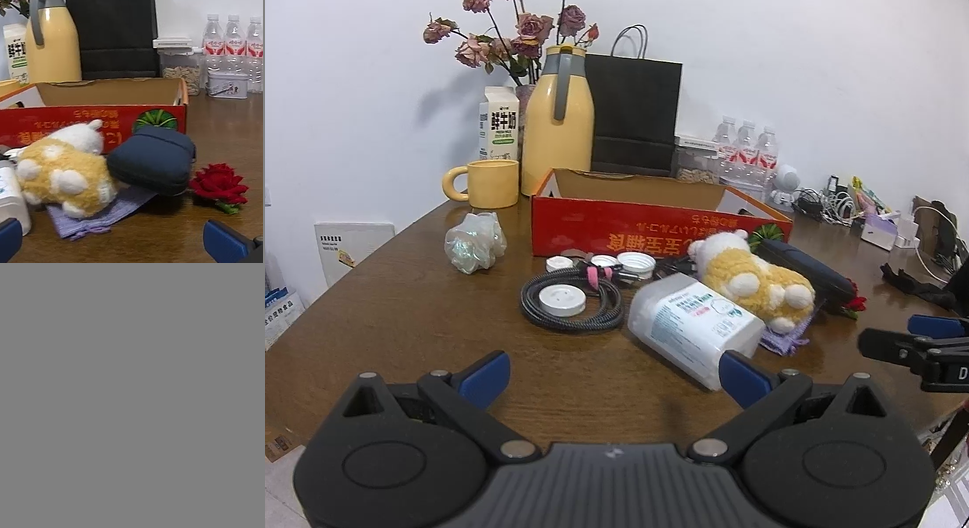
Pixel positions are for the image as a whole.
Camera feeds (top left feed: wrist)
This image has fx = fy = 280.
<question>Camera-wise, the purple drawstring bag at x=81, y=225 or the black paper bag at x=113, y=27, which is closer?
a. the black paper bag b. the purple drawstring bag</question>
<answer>b</answer>
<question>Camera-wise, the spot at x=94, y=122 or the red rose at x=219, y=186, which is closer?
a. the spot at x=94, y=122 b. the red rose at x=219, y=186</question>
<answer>b</answer>
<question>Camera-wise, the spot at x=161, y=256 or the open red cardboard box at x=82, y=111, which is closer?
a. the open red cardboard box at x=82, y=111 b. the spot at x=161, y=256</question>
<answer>b</answer>
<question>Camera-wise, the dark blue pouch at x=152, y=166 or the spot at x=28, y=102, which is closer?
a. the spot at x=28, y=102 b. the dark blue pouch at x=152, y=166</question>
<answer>b</answer>
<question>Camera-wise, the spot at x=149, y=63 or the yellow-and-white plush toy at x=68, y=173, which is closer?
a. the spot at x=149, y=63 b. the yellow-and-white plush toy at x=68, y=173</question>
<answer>b</answer>
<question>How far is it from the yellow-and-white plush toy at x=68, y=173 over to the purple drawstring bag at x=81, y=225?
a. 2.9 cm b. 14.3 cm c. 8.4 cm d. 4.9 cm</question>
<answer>d</answer>
